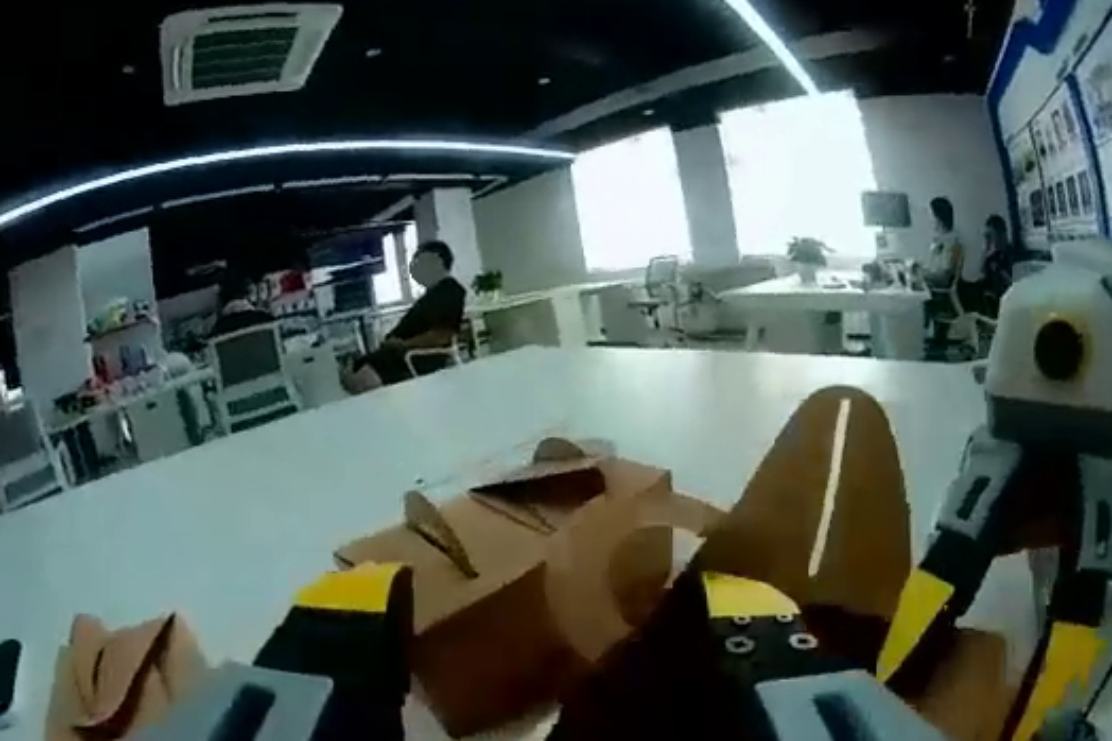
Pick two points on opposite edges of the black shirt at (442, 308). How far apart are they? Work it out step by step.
Real size ≈ 38.9 cm
Endpoints: (415, 336), (463, 288)
Apparent size = √((463 - 415)² + (336 - 288)²) = 68 px
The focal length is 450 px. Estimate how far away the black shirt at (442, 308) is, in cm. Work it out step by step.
Distance from the camera = focal length · real size / apparent size = 450 · 38.9 / 68 = 257.4 cm
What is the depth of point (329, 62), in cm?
214.5
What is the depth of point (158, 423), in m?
2.054
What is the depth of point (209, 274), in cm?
448.2
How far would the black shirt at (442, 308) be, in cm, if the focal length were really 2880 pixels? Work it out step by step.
Distance from the camera = focal length · real size / apparent size = 2880 · 38.9 / 68 = 1647.5 cm
